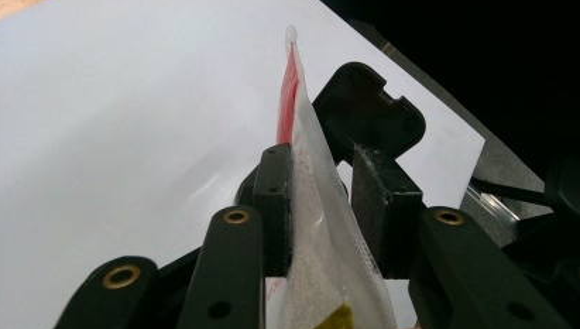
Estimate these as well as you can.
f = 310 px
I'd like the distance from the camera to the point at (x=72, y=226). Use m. 0.245
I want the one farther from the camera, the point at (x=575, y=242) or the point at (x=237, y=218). point at (x=575, y=242)
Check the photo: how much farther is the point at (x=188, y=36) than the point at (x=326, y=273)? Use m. 0.278
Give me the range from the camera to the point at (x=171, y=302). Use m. 0.065
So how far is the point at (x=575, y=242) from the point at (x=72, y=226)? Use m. 0.521
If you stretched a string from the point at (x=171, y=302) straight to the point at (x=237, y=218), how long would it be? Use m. 0.023
